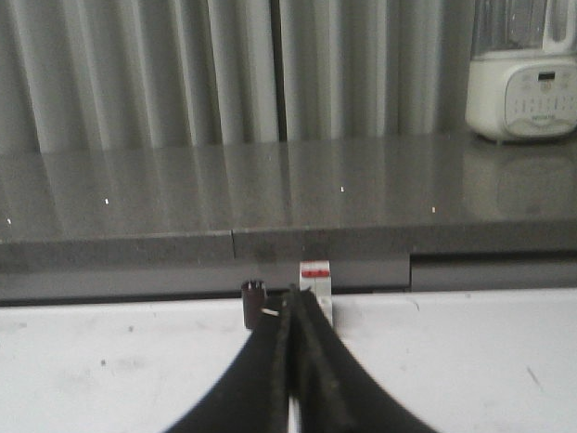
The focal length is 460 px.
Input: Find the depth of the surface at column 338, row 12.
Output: 1.061 meters
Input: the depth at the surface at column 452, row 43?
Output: 1.106 meters
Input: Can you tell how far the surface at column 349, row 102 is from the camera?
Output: 1.162 meters
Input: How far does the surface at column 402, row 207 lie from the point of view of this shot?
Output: 0.632 meters
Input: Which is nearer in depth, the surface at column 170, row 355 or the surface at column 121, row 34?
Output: the surface at column 170, row 355
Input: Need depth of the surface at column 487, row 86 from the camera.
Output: 0.921 meters
